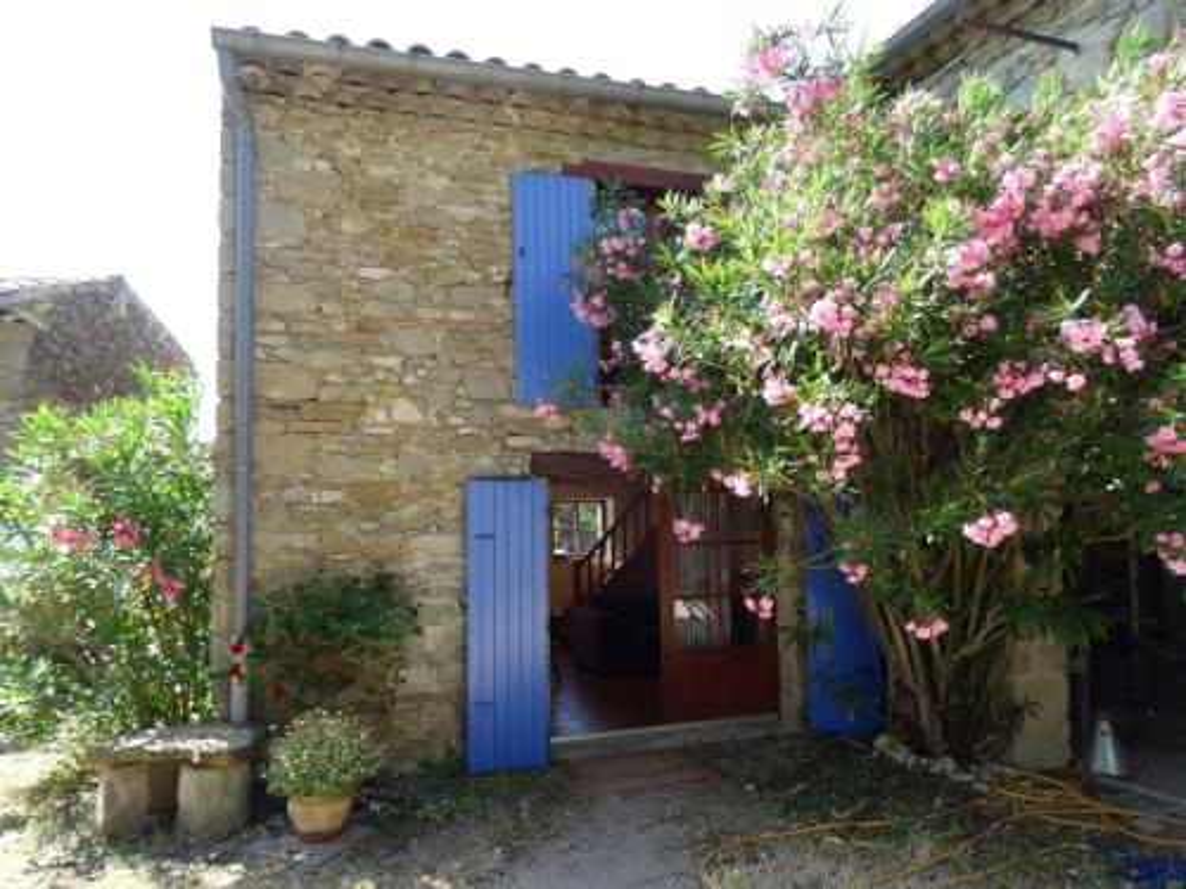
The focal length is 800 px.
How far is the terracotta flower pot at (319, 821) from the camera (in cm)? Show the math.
Edge pixels: (286, 808), (352, 808)
True span ~ 34.2 cm
Span in the image = 352 - 286 = 66 px
Depth = focal length * true span / span in the image = 800 * 34.2 / 66 = 414.5 cm
